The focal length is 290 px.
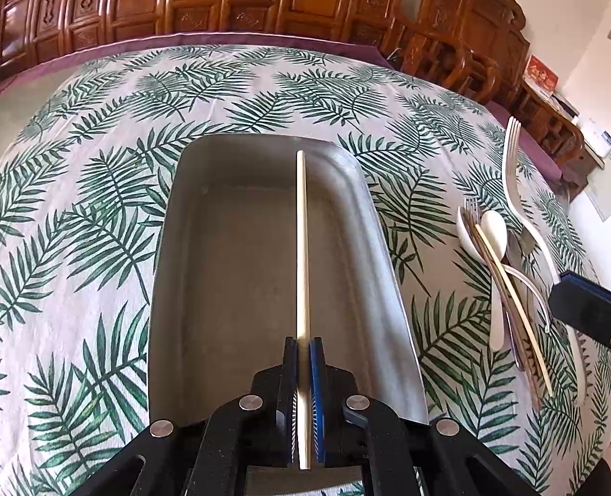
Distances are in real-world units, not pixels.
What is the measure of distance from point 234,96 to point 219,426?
1.169 ft

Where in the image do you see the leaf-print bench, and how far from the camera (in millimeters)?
[70,237], 173 millimeters

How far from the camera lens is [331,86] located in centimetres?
39.4

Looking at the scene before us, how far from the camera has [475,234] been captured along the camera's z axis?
0.240 metres

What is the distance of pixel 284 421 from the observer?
6.7cm

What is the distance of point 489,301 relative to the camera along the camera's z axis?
22.5cm

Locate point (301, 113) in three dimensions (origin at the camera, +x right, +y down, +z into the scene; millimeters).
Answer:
(-5, -164, 323)

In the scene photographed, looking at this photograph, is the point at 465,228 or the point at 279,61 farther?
the point at 279,61

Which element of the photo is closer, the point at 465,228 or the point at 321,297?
the point at 321,297

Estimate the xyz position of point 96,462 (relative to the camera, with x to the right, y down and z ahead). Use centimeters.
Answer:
(-12.3, 12.0, 9.7)

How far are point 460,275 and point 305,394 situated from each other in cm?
19.8

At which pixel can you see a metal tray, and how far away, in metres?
(211,261), 0.186 metres

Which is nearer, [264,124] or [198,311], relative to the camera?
[198,311]

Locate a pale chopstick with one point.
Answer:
[301, 237]

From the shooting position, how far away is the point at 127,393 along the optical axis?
0.129 m

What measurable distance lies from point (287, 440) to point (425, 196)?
0.278m

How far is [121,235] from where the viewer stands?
185mm

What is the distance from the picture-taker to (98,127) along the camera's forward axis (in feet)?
0.825

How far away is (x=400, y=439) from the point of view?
0.057 metres

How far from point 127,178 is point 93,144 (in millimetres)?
90
